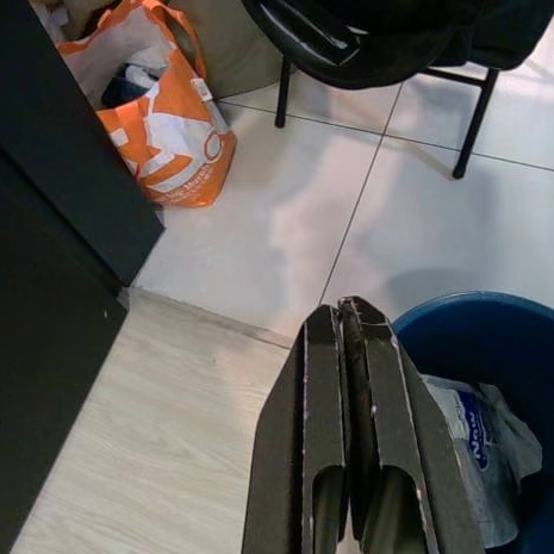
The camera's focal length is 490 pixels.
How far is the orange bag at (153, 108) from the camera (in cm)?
83.0
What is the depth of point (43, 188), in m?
0.66
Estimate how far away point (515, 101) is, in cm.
106.5
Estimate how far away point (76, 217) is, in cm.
73.4
